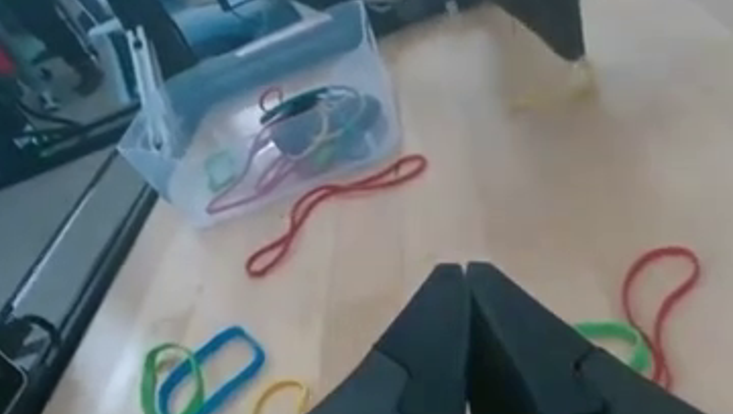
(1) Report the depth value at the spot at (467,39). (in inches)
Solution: 23.4
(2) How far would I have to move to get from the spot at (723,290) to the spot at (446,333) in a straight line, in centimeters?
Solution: 23.0
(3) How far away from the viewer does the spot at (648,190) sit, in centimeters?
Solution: 32.9
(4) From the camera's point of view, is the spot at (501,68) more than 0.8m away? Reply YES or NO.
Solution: NO
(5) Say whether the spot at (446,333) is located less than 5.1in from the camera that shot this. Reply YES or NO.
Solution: YES
